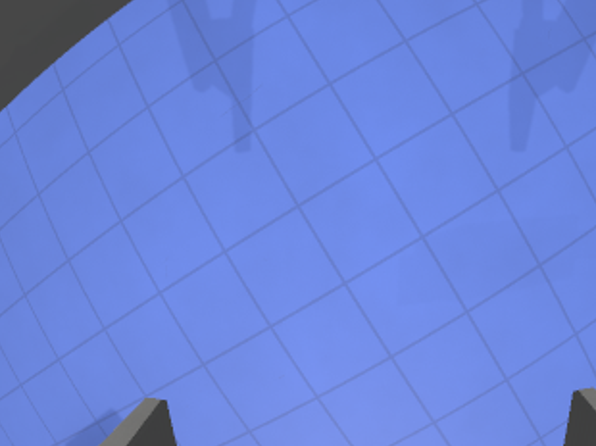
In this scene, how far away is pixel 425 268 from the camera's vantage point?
0.213 metres

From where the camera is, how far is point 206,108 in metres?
0.227

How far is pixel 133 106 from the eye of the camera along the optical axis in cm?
23.4

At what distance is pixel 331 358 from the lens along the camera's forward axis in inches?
8.73

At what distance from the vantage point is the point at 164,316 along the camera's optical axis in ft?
0.770

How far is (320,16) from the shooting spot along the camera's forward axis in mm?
217

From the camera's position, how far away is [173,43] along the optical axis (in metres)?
0.229

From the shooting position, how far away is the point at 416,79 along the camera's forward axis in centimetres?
21.1

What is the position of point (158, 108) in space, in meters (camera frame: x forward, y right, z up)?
(0.231, -0.073, 0.057)

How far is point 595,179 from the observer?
19.8 centimetres
